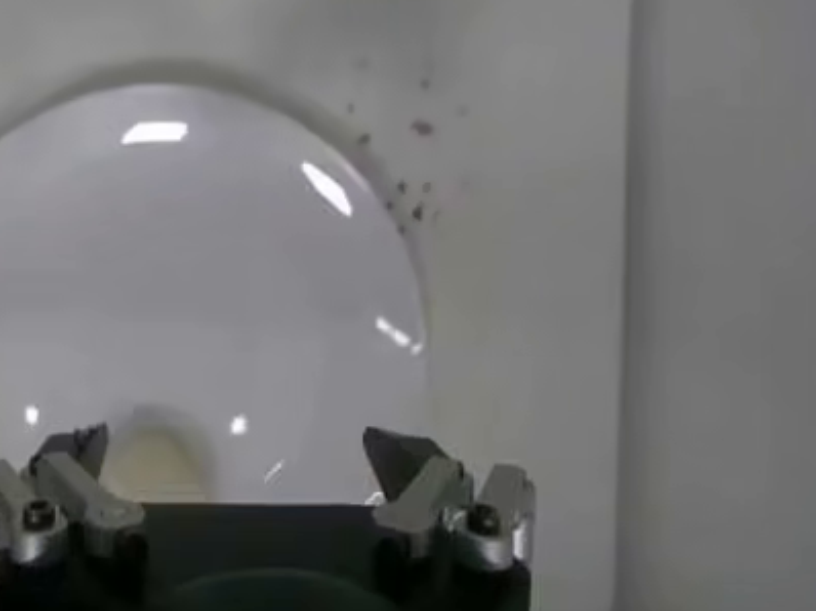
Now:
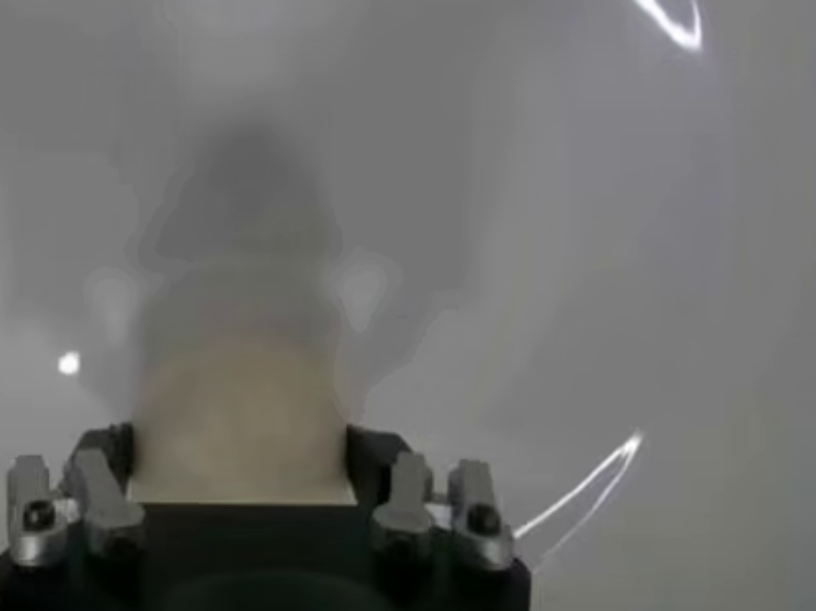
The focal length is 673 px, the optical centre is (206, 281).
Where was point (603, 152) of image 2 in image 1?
[368, 332]
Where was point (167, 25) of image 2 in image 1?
[119, 256]
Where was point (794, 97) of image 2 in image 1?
[482, 300]
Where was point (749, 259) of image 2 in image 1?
[460, 393]
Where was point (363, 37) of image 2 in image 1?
[231, 264]
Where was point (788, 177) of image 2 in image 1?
[481, 345]
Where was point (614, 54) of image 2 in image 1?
[371, 279]
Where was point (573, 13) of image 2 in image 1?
[348, 255]
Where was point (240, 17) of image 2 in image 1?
[161, 252]
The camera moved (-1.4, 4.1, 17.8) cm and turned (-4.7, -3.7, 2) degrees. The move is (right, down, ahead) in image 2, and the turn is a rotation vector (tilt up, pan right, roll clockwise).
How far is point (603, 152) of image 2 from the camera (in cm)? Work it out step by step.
Same point in image 1: (368, 332)
Lens distortion: small
Without the rotation = (368, 332) rotated by (4.7, 3.7, -2) degrees = (415, 271)
Parallax in x = 415 - 603 = -188 px
Pixels from centre = 415 - 206 = 209 px
Depth = (focal length × move right - pixels from centre × move ahead) / parallax = (673 × (-1.4) - 209 × 17.8) / (-188) = (-942.2 - 3720.2) / (-188) = -4662.4 / (-188) = 24.8 cm
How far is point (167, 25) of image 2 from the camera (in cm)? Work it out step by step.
Same point in image 1: (119, 256)
Lens distortion: small
Without the rotation = (119, 256) rotated by (4.7, 3.7, -2) degrees = (161, 203)
Parallax in y = 203 - 25 = 178 px
Pixels from centre = 203 - 281 = -78 px
Depth = (focal length × move down - pixels from centre × move ahead) / parallax = (673 × 4.1 - (-78) × 17.8) / 178 = (2759.3 - (-1388.4)) / 178 = 4147.7 / 178 = 23.3 cm
